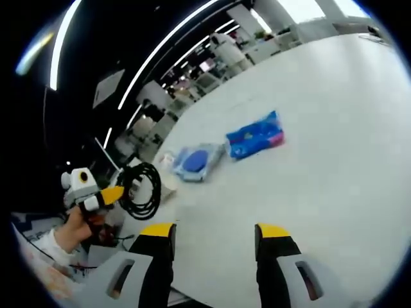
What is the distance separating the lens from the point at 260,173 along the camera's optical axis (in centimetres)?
22.8

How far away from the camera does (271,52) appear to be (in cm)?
211.3

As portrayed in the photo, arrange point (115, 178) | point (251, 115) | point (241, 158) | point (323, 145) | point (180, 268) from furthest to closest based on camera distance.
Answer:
point (115, 178) → point (251, 115) → point (241, 158) → point (180, 268) → point (323, 145)

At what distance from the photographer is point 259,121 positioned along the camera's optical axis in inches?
10.97

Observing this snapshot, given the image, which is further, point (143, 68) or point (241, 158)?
point (143, 68)

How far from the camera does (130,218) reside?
0.527 m

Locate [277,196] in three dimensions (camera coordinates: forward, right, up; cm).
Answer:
(17.9, 9.5, -5.3)

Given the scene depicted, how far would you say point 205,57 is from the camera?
8.432ft

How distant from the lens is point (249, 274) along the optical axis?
12.6 centimetres

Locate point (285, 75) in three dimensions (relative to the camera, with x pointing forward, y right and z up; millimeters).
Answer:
(390, 278, 322)

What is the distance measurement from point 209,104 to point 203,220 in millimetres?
703

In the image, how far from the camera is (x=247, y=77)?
0.671 metres

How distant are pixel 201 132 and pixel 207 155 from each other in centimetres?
21.2

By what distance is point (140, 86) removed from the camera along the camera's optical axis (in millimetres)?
4211

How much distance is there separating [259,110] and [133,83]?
194.91 inches

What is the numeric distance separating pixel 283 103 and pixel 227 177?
0.816 ft

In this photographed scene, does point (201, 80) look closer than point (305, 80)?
No
